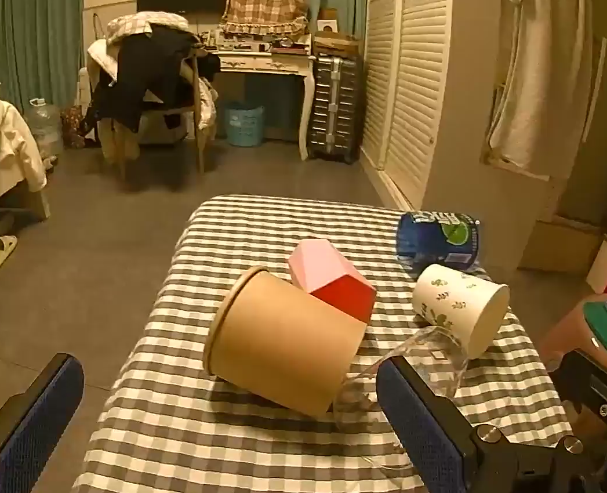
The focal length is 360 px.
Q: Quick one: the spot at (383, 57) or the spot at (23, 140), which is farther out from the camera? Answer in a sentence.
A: The more distant is the spot at (383, 57).
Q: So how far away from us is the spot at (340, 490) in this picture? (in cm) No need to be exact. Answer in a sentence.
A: The camera is 19 cm from the spot at (340, 490).
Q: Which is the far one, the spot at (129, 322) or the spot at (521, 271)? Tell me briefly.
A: Farther: the spot at (521, 271)
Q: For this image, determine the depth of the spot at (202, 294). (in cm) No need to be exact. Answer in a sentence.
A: I'd say 33 cm.
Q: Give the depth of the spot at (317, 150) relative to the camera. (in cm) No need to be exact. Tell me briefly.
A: Approximately 236 cm.
